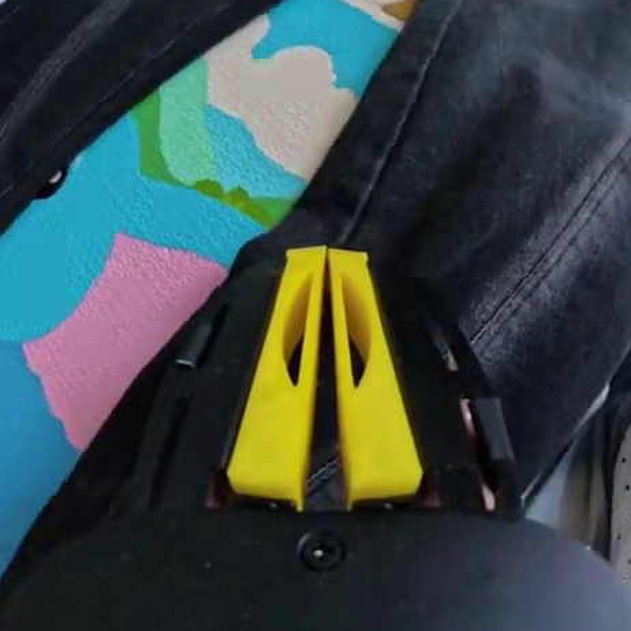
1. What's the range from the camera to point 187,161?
From the lens, point 187,161 is about 25.6 cm away.
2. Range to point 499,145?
From where the picture was taken, point 499,145 is about 21.9 cm away.
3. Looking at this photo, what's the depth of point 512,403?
The distance between the lens and point 512,403 is 21.3 cm.
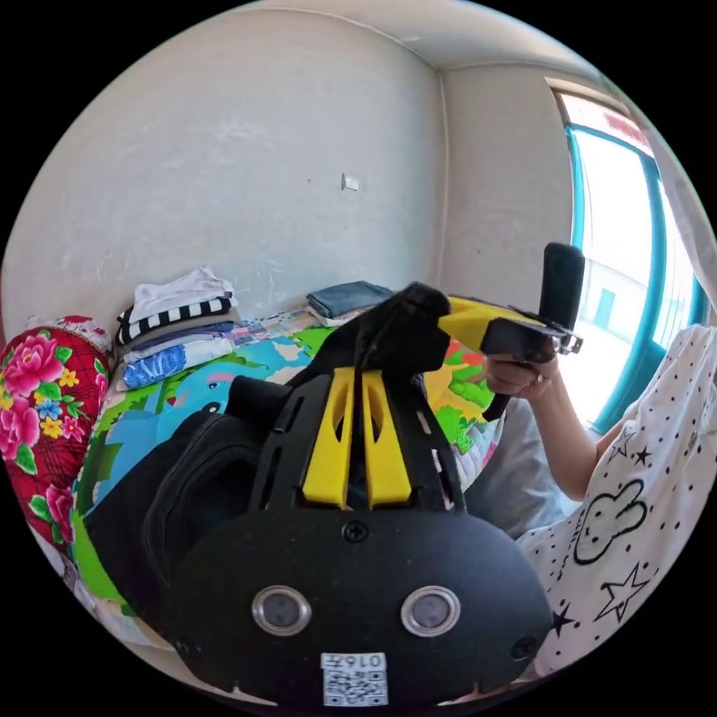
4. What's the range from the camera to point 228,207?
From the lens, point 228,207 is about 72.3 cm away.
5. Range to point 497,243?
From where the picture was taken, point 497,243 is about 149.5 cm away.
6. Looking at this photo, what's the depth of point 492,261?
The distance between the lens and point 492,261 is 159.8 cm.
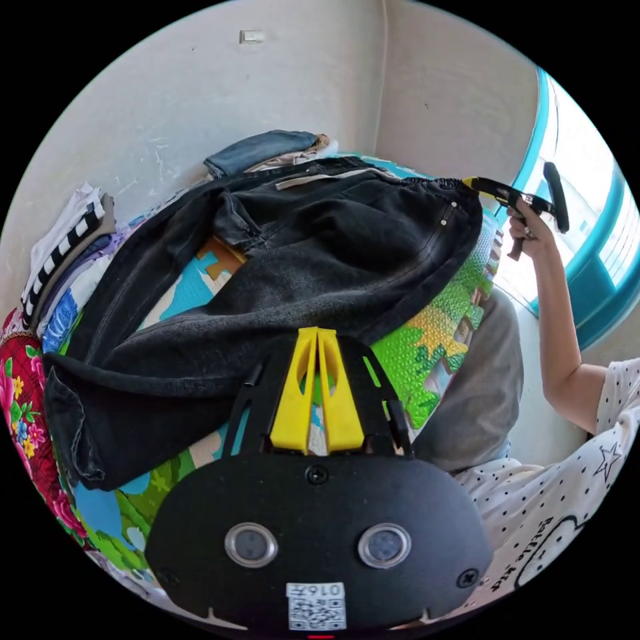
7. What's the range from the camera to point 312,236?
From the lens, point 312,236 is about 25.4 cm away.
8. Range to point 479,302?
From where the picture was taken, point 479,302 is about 20.8 cm away.
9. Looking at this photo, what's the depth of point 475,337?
The distance between the lens and point 475,337 is 25.1 cm.
